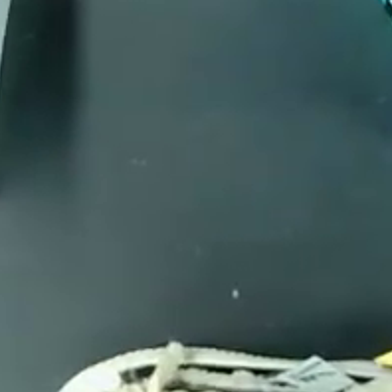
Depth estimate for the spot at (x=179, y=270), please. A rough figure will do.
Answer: 30 cm
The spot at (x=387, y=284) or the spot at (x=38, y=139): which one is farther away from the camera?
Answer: the spot at (x=38, y=139)
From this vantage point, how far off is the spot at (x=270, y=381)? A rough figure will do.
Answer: 22 cm
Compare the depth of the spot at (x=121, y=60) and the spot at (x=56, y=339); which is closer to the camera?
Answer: the spot at (x=56, y=339)
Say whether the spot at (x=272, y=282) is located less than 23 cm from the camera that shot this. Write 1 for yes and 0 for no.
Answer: 0
